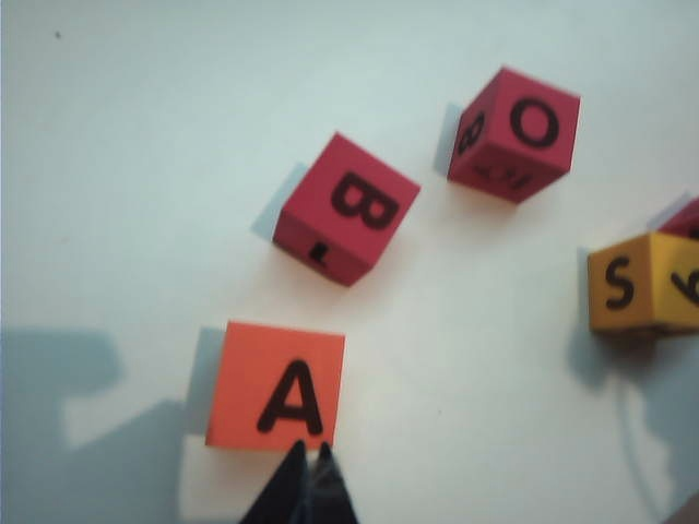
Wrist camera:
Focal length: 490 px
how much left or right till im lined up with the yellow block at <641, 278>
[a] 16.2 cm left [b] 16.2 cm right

[b] 16.2 cm right

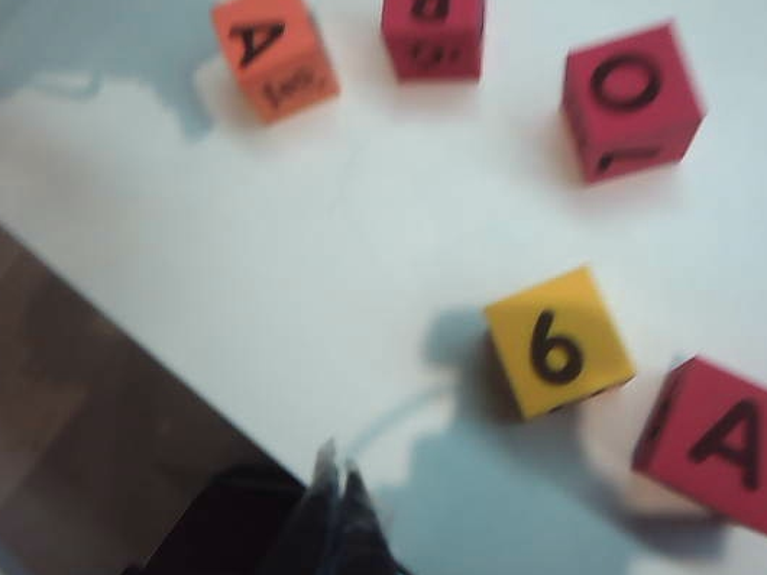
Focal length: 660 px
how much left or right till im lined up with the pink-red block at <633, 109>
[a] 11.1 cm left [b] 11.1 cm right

[b] 11.1 cm right

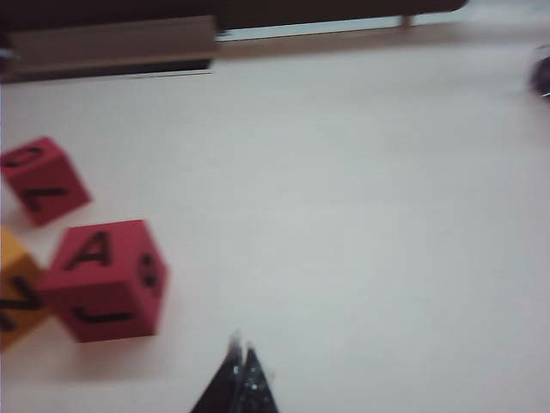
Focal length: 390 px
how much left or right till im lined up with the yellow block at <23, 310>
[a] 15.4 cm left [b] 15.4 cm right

[a] 15.4 cm left

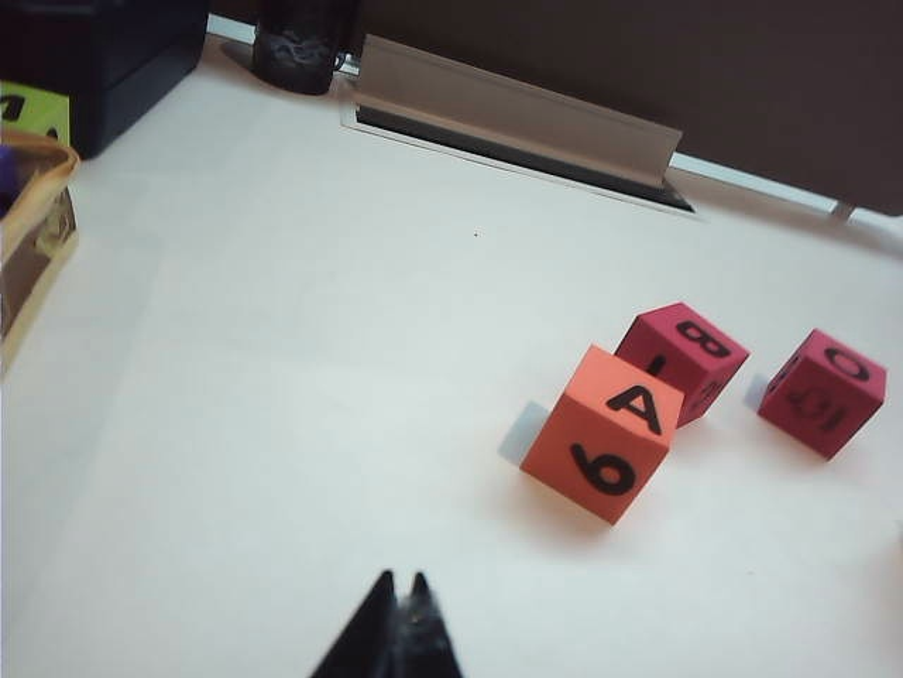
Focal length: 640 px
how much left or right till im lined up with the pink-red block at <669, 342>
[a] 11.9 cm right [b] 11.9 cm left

[a] 11.9 cm right

